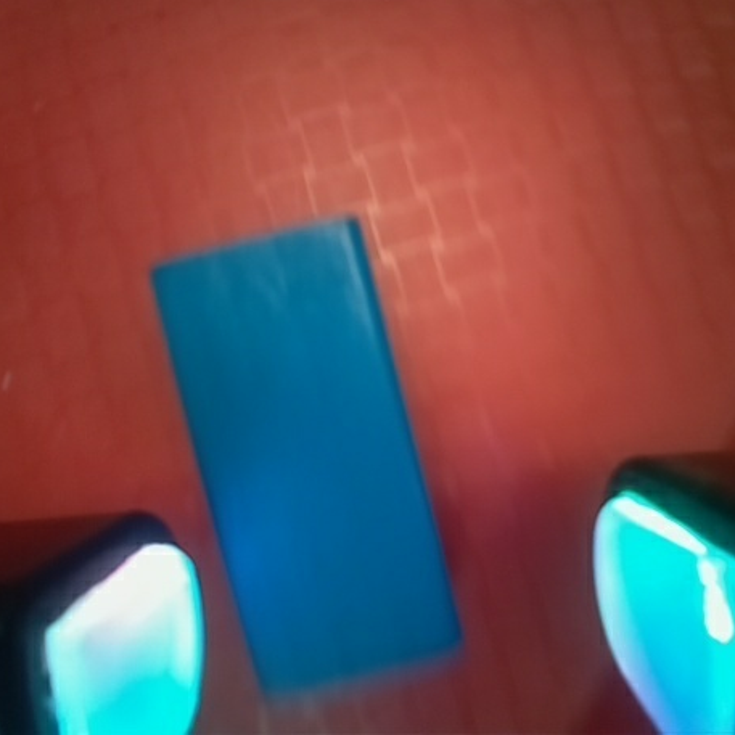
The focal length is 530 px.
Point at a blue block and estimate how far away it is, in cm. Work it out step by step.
Position in the image: (271, 320)
Opposite edges: (252, 242), (362, 674)
Span in pixels = sqrt((362 - 252)^2 + (674 - 242)^2) = 446 px
Actual span ≈ 5.9 cm
Depth = focal length * actual span / span in pixels = 530 * 5.9 / 446 = 7.0 cm
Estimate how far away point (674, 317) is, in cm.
8.5
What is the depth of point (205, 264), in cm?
6.7
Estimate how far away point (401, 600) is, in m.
0.070
